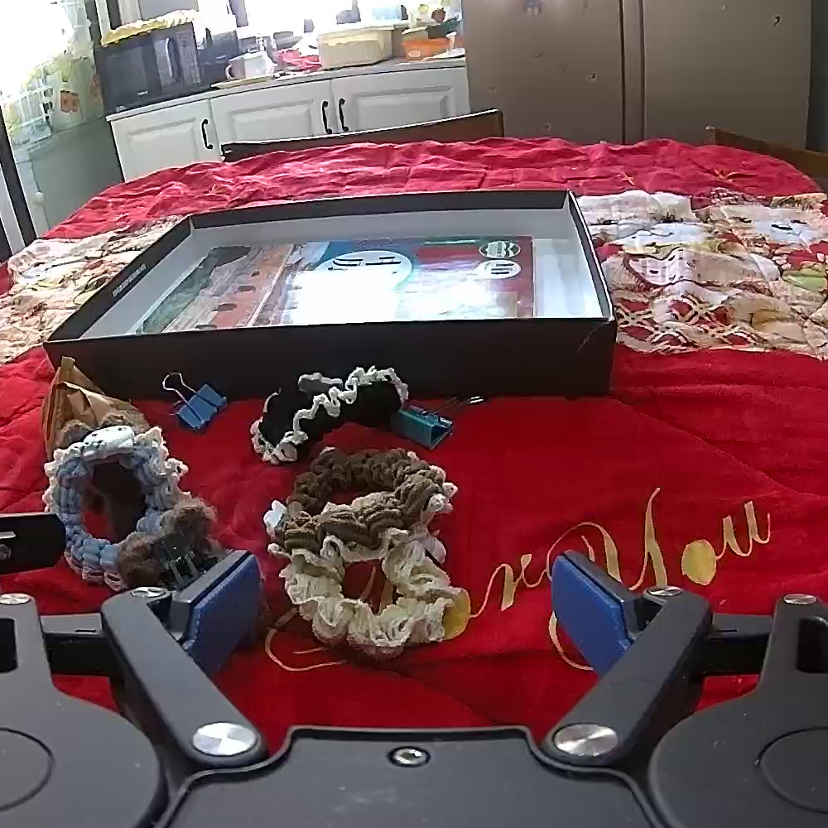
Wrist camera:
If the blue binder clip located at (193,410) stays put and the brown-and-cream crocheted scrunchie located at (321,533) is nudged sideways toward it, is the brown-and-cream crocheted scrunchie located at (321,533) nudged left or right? left
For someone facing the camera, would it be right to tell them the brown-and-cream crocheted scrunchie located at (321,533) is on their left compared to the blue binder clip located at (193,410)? yes
